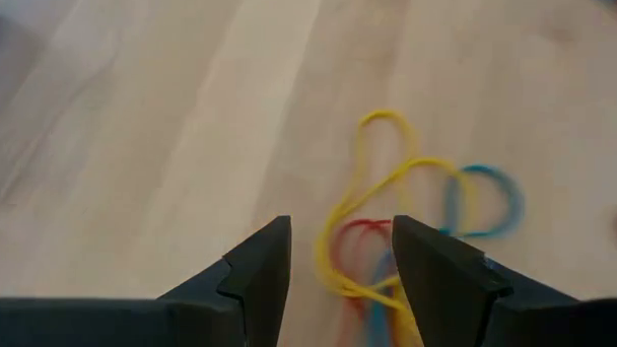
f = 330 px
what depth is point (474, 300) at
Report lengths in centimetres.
Approx. 6.1 centimetres.
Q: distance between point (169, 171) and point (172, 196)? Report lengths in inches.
Approx. 0.5 inches.
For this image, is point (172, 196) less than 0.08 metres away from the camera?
No.
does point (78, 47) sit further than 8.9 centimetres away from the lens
Yes.
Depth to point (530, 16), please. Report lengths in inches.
Approx. 7.3 inches.
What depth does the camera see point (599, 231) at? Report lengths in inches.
Approx. 5.5 inches.
